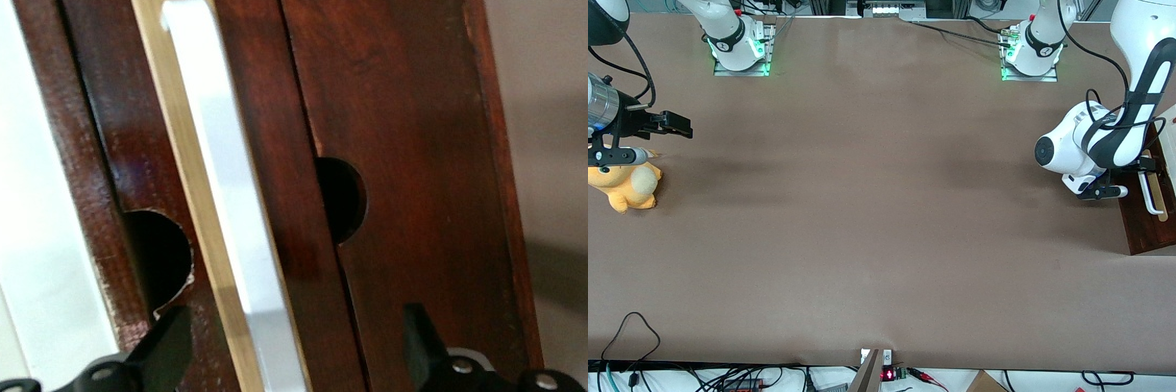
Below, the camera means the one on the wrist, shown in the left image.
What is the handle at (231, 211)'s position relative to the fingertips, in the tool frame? left: 0.7 inches / up: 1.6 inches / back: 0.8 inches
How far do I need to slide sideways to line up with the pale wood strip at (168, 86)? left: 1.8 inches
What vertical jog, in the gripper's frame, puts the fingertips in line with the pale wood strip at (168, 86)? up: 3.3 inches
